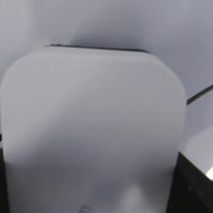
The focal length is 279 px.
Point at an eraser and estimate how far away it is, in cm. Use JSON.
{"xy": [92, 110], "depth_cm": 9.2}
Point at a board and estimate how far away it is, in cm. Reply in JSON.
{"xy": [92, 13], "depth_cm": 12.1}
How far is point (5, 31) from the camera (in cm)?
12.7
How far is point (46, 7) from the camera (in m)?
0.122
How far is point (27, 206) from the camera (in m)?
0.107
